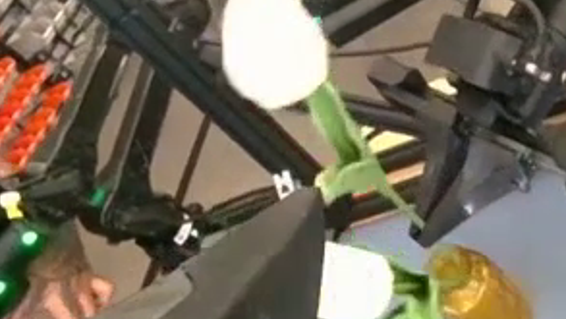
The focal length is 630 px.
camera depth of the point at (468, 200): 15 inches
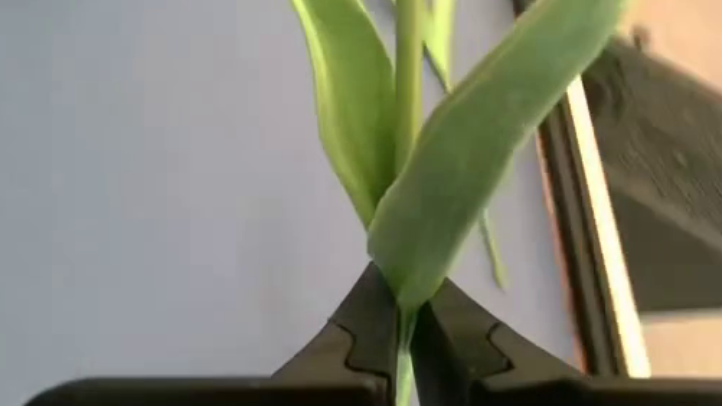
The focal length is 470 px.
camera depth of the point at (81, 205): 13 inches
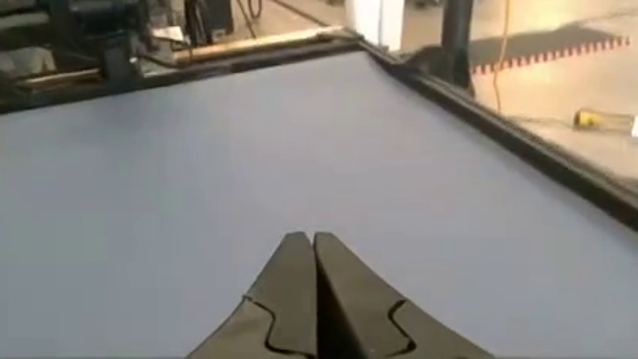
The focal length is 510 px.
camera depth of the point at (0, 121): 24 inches
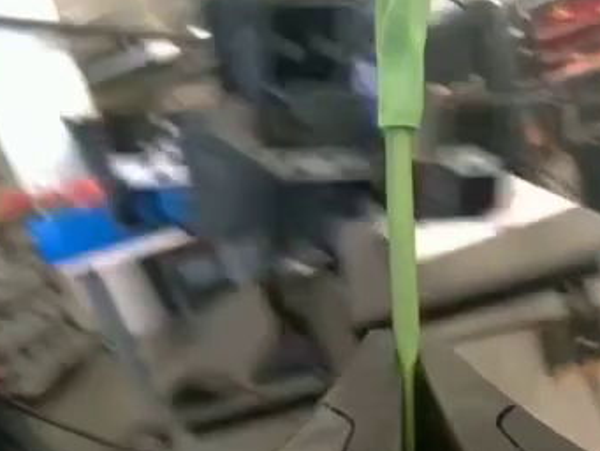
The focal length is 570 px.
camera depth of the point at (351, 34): 11 inches
